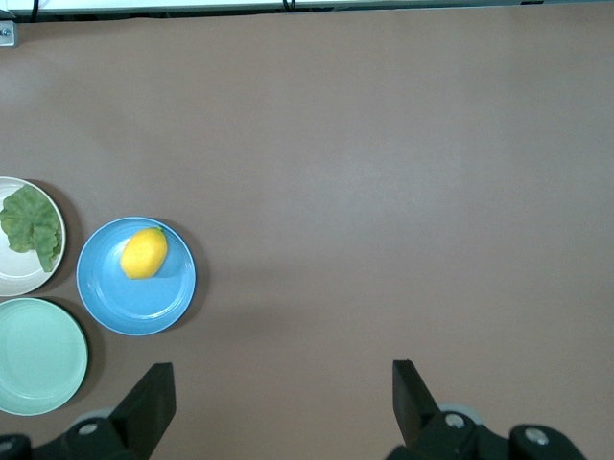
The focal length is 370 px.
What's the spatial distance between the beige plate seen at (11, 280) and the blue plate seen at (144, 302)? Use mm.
227 mm
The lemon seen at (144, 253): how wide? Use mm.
61 mm
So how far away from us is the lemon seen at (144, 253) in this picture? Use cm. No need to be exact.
57 cm
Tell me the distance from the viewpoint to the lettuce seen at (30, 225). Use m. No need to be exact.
0.62 m
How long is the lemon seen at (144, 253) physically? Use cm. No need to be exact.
9 cm
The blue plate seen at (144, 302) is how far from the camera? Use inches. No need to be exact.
25 in
